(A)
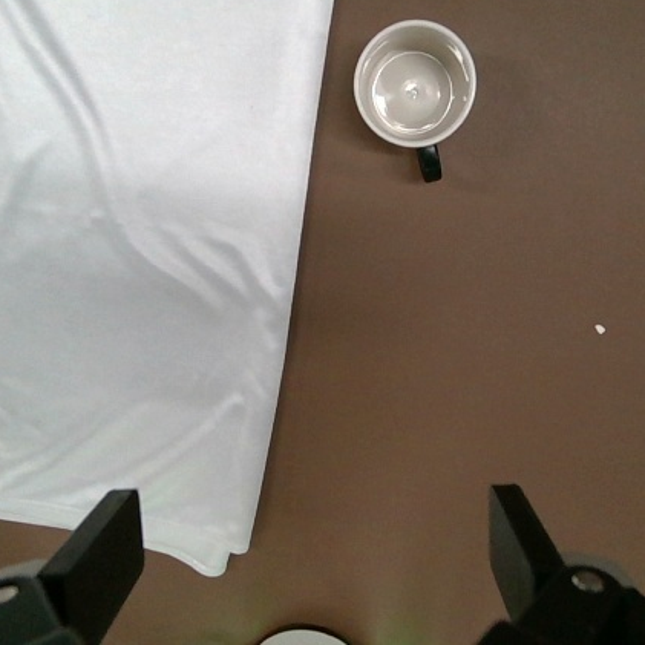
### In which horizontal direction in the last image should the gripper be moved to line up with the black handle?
right

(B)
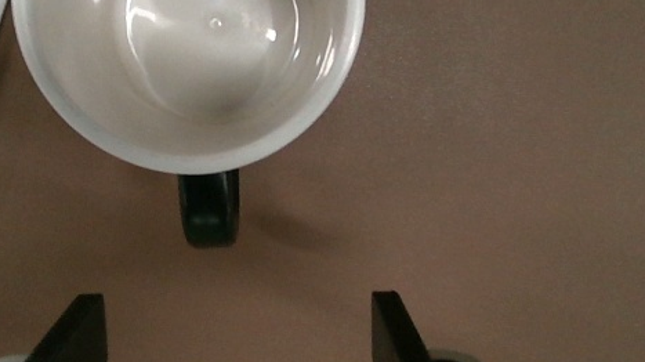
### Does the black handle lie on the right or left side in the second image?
left

